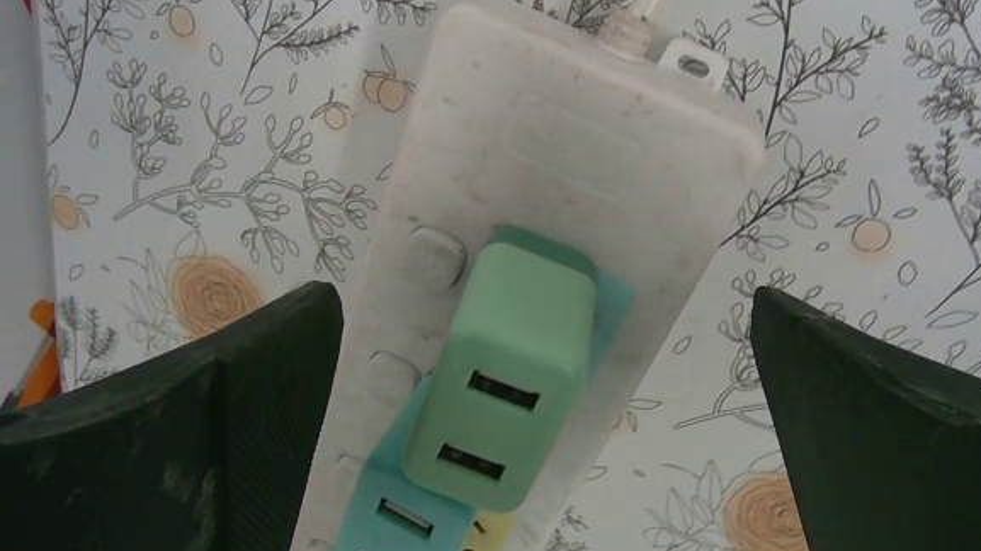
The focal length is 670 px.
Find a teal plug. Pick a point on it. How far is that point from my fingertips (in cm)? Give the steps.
Where the fingertips would meet: at (543, 299), depth ≈ 14.9 cm
Teal plug: at (402, 538), depth ≈ 14.5 cm
Forward = object depth - fingertip depth = 14.5 - 14.9 = -0.4 cm
Right of the fingertips ≈ -3.1 cm
Down from the fingertips ≈ 5.2 cm
Total distance = sqrt(forward^2 + right^2 + down^2) = sqrt((-0.4)^2 + (-3.1)^2 + 5.2^2) = 6.1 cm
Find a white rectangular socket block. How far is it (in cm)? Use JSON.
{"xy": [561, 138], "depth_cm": 14.7}
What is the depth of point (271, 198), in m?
0.213
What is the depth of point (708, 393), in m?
0.197
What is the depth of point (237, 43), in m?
0.196
